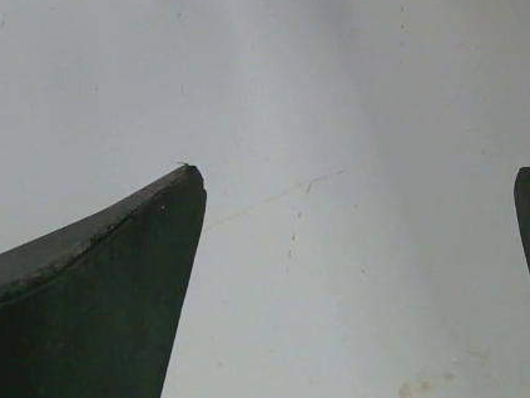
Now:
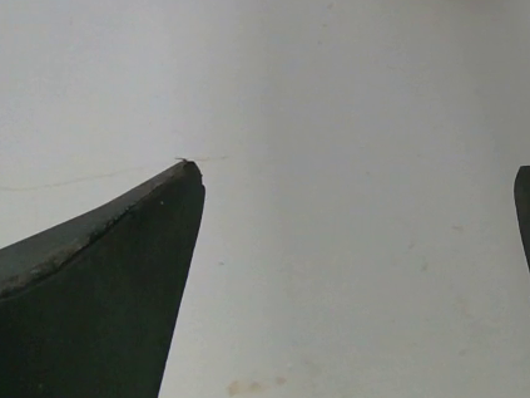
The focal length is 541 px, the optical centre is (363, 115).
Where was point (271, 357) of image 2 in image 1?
[433, 353]
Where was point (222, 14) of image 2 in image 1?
[305, 45]
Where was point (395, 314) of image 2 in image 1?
out of view
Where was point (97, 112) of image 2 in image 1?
[220, 160]
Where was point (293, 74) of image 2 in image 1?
[384, 79]
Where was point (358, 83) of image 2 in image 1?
[448, 69]
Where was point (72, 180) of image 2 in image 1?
[212, 224]
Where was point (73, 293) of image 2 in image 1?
on the gripper
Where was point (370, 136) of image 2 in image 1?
[474, 116]
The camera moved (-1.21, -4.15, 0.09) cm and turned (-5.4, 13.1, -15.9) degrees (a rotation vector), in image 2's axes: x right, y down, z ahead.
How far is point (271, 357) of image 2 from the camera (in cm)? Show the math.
Match in image 1: (433, 353)
Lens distortion: small
Corrected for the turn = (433, 353) rotated by (5.4, -13.1, 15.9) degrees = (251, 290)
Disparity in y = 290 - 357 = -67 px
Pixels from centre = 290 - 115 = 175 px
Depth = (focal length × move down - pixels from centre × move ahead) / disparity = (541 × (-4.15) - 175 × 0.09) / (-67) = (-2245.15 - 15.75) / (-67) = -2260.9 / (-67) = 33.7 cm
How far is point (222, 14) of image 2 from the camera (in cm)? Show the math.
Match in image 1: (305, 45)
Lens distortion: small
Corrected for the turn = (305, 45) rotated by (5.4, -13.1, 15.9) degrees = (205, -44)
Disparity in y = -44 - 14 = -58 px
Pixels from centre = -44 - 115 = -159 px
Depth = (focal length × move down - pixels from centre × move ahead) / disparity = (541 × (-4.15) - (-159) × 0.09) / (-58) = (-2245.15 - (-14.31)) / (-58) = -2230.84 / (-58) = 38.5 cm
